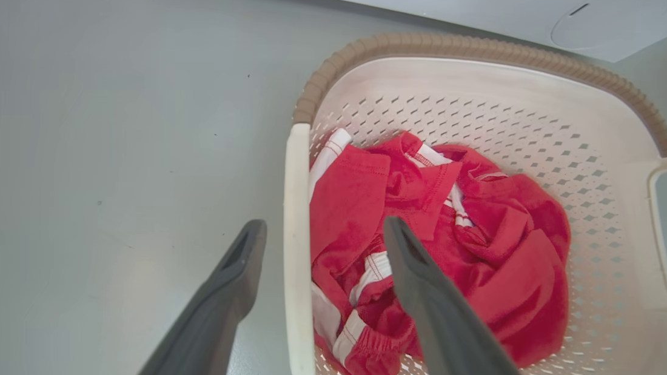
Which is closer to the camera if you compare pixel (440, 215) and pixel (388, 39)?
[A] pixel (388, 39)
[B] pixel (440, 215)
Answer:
A
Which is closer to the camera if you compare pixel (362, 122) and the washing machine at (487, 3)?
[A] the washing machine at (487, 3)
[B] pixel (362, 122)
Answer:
B
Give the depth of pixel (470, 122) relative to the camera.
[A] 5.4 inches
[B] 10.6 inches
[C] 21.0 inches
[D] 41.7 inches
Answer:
B
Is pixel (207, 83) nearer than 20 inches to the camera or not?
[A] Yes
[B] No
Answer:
A
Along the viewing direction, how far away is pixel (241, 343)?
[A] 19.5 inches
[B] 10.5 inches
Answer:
B
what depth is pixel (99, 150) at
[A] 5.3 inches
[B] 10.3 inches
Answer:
B
